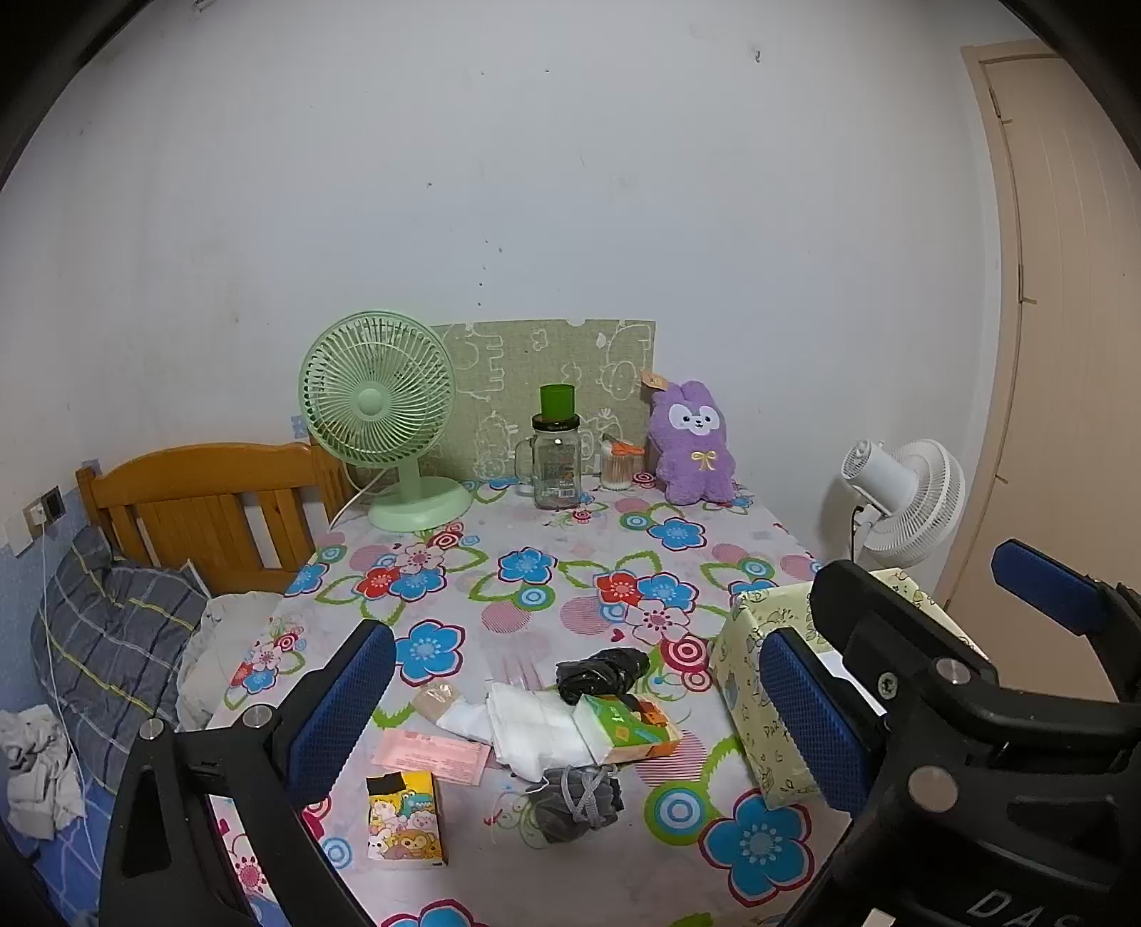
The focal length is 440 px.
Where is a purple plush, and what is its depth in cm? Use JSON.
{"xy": [692, 442], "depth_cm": 68.7}
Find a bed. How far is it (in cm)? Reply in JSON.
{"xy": [207, 506], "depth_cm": 70.8}
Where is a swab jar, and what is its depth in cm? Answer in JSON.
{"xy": [617, 467], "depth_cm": 73.7}
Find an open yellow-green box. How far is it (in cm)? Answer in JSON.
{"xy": [749, 663], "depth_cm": 28.9}
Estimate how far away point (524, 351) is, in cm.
71.8
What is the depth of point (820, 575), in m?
0.09
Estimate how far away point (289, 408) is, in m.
0.69
